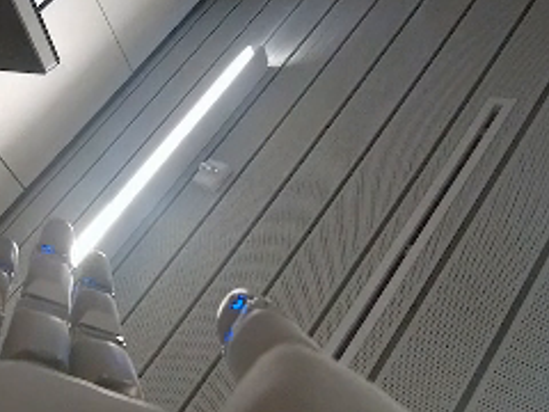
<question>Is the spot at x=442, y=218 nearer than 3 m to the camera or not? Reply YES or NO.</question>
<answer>YES</answer>
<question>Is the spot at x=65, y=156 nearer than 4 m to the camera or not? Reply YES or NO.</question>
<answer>YES</answer>
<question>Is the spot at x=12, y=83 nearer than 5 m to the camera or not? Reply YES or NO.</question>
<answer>YES</answer>
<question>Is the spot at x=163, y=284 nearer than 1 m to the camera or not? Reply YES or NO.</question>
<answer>NO</answer>
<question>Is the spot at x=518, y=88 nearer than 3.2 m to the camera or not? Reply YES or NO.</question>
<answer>YES</answer>
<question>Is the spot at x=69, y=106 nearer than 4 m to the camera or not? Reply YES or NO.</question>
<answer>YES</answer>
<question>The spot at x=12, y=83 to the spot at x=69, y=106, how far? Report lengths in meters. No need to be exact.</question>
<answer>0.3 m</answer>
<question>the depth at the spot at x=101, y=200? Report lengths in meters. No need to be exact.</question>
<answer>2.1 m</answer>
